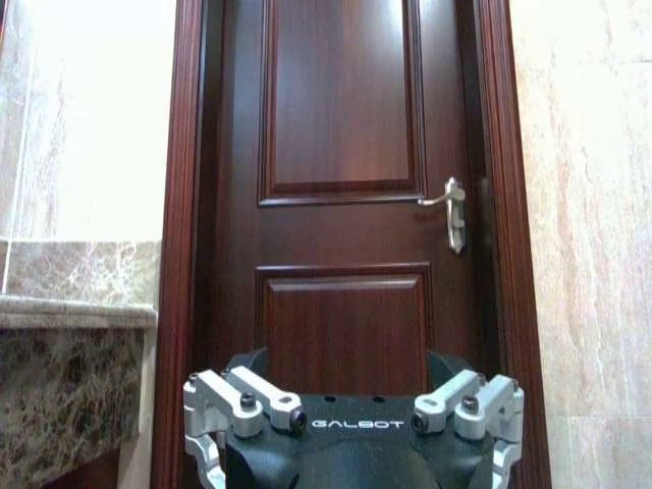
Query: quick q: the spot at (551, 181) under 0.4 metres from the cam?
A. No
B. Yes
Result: A. No
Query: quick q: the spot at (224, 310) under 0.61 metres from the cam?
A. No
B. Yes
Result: A. No
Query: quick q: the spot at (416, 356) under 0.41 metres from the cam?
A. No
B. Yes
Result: A. No
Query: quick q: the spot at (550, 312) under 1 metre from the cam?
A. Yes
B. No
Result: A. Yes
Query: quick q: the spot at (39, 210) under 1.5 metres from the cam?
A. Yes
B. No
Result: A. Yes
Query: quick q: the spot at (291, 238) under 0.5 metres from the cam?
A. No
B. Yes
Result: A. No
